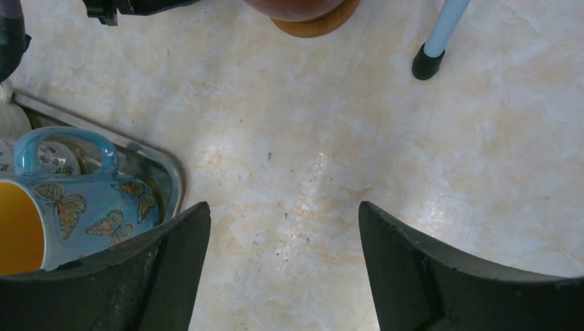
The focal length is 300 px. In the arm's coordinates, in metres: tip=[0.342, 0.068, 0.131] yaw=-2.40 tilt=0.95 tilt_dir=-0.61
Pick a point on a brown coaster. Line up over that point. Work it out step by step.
Brown coaster: at (316, 26)
Spot straight below the gripper: (325, 197)
Gap right in the picture ~ -0.005 m
Gap up in the picture ~ 0.144 m
Picture right, in the arm's axes = (cos(yaw), sin(yaw)) = (cos(-2.40), sin(-2.40)) = (-0.737, -0.675)
Picture up, in the arm's axes = (-sin(yaw), cos(yaw)) = (0.675, -0.737)
Move = gap right * picture right + gap up * picture up = -0.005 * (-0.737, -0.675) + 0.144 * (0.675, -0.737) = (0.101, -0.103) m
New position = tip + move = (0.342, 0.068) + (0.101, -0.103) = (0.443, -0.035) m
Distance to move = sqrt(0.101**2 + (-0.103)**2) = 0.144 m
Lined up before the move (within 0.02 m)? 0.144 >= 0.02, so no
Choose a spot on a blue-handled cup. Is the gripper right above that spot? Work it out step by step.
Blue-handled cup: at (69, 200)
Spot straight below the gripper: (325, 197)
Gap right in the picture ~ -0.180 m
Gap up in the picture ~ -0.002 m
Picture right, in the arm's axes = (cos(yaw), sin(yaw)) = (cos(-2.40), sin(-2.40)) = (-0.737, -0.675)
Picture up, in the arm's axes = (-sin(yaw), cos(yaw)) = (0.675, -0.737)
Move = gap right * picture right + gap up * picture up = -0.180 * (-0.737, -0.675) + (-0.002) * (0.675, -0.737) = (0.131, 0.123) m
New position = tip + move = (0.342, 0.068) + (0.131, 0.123) = (0.473, 0.191) m
Distance to move = sqrt(0.131**2 + 0.123**2) = 0.180 m
Lined up (within 0.02 m)? 0.180 >= 0.02, so no
